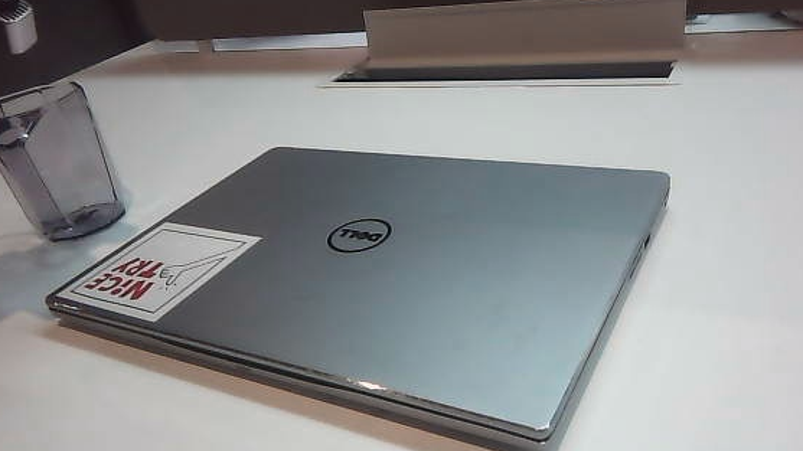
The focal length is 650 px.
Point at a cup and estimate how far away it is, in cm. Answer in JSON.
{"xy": [51, 163], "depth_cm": 49.2}
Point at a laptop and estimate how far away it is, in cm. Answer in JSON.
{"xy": [418, 278], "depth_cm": 35.4}
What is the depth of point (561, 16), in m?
0.693
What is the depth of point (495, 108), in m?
0.605
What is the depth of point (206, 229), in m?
0.445
